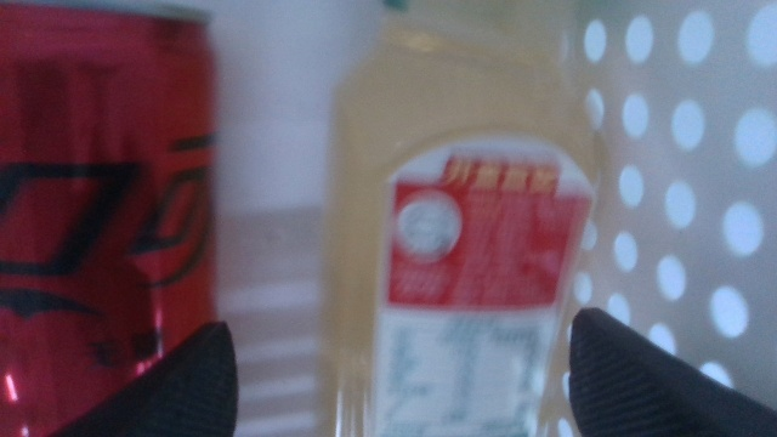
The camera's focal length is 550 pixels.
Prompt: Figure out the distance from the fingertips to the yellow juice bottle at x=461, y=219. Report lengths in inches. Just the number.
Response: 1.8

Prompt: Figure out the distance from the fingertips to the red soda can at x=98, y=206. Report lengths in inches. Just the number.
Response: 3.9

